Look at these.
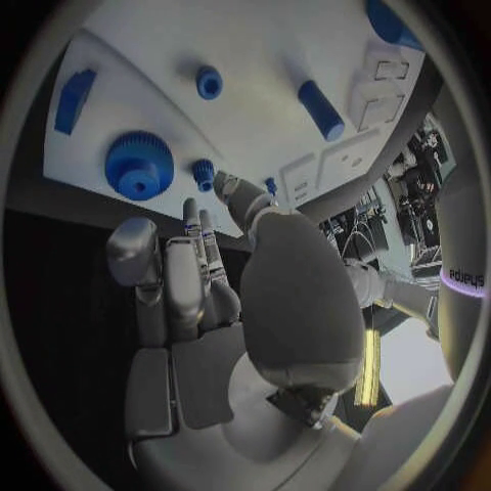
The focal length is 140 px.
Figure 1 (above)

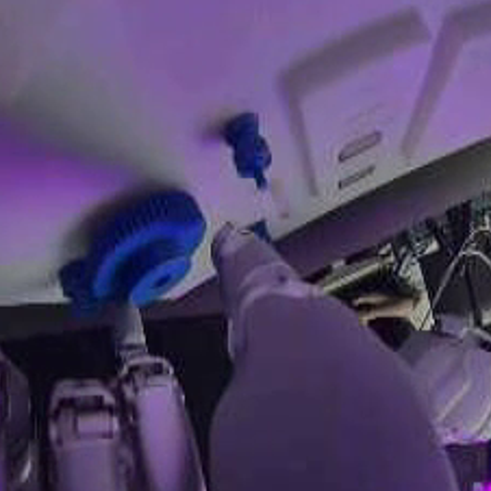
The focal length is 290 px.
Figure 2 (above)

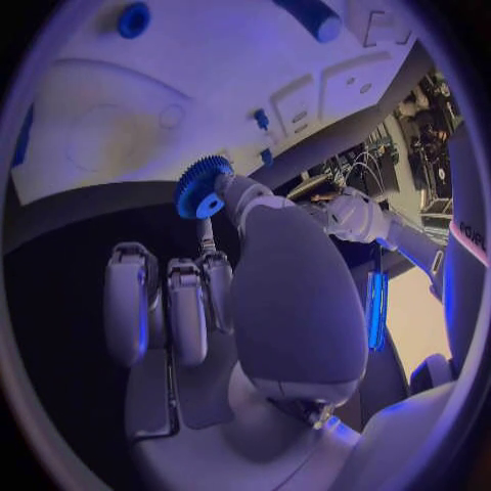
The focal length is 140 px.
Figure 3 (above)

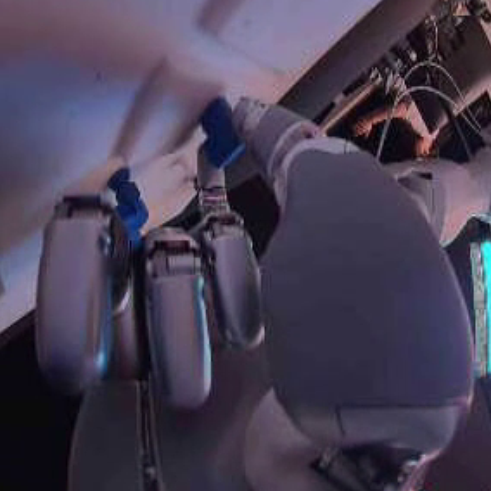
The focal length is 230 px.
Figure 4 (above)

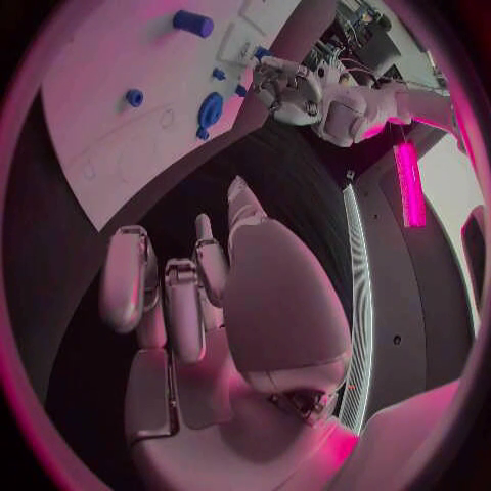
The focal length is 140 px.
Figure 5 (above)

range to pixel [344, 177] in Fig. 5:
85.0 inches.
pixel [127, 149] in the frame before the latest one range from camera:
3.9 inches.
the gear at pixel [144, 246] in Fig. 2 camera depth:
4.9 inches.
